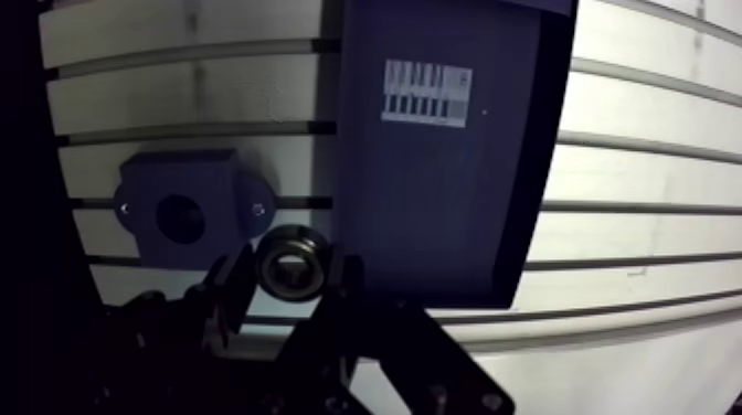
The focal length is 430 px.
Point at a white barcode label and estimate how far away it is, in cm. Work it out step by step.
Position in the image: (426, 86)
Edge pixels: (383, 89), (469, 97)
Span in pixels = √((469 − 383)² + (97 − 89)²) = 86 px
Actual span ≈ 5.1 cm
Depth = focal length × actual span / span in pixels = 430 × 5.1 / 86 = 25.5 cm
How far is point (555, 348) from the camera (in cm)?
33.0
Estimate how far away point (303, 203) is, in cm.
27.9
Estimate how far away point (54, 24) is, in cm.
20.5
